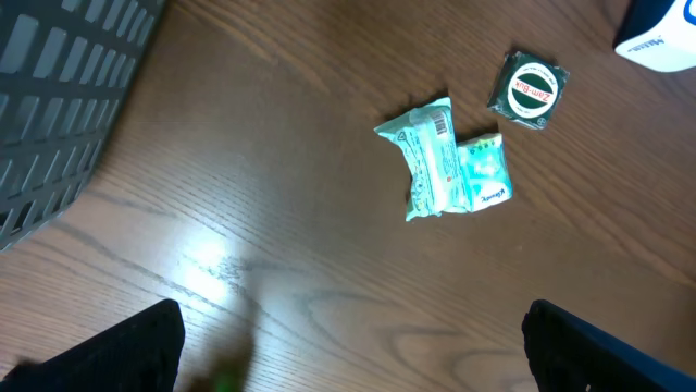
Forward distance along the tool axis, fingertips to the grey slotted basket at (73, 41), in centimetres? 14.7 cm
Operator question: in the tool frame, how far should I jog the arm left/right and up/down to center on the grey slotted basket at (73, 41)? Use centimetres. 15.8 cm left / 6.4 cm up
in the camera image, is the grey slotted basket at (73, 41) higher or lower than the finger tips higher
